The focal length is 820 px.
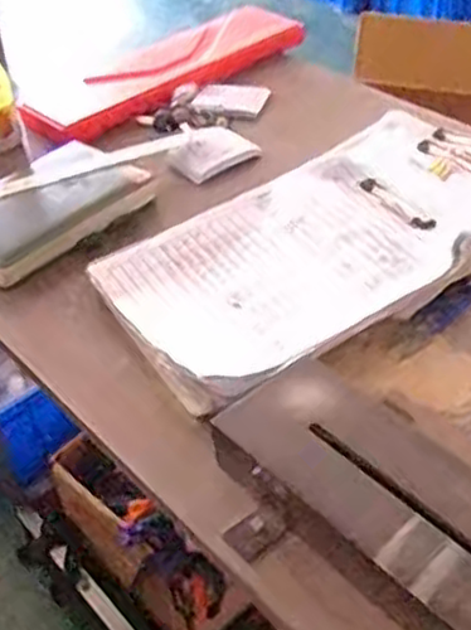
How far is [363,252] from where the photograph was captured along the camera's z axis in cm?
74.2

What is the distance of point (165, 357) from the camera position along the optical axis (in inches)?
26.21

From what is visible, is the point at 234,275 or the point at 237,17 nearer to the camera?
the point at 234,275

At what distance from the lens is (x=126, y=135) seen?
0.99m

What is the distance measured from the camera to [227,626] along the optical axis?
3.678 ft

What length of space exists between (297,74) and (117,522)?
0.65 m

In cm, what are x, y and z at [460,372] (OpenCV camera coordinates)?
(18.3, 4.7, 66.9)

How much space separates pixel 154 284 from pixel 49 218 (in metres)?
0.17

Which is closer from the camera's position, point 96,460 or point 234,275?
point 234,275

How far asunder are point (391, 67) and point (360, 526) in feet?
4.08

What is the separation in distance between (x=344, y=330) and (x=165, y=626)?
2.048 ft

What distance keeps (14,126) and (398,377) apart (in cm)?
56.9

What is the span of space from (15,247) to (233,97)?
0.36 meters

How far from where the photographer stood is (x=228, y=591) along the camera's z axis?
1.06 metres

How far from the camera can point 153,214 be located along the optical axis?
2.897 feet

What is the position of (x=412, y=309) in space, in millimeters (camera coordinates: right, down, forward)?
(154, -5, 715)

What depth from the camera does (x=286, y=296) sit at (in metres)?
0.72

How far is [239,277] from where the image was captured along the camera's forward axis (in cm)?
73.9

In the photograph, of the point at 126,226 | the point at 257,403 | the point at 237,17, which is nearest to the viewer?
the point at 257,403

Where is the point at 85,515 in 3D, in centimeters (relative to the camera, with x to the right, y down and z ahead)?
(-21.2, 28.4, 115.0)

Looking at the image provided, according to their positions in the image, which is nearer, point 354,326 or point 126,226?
point 354,326

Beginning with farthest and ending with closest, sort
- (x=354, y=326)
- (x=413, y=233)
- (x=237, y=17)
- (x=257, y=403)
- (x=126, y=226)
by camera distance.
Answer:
1. (x=237, y=17)
2. (x=126, y=226)
3. (x=413, y=233)
4. (x=354, y=326)
5. (x=257, y=403)

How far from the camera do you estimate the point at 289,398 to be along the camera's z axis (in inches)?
23.16
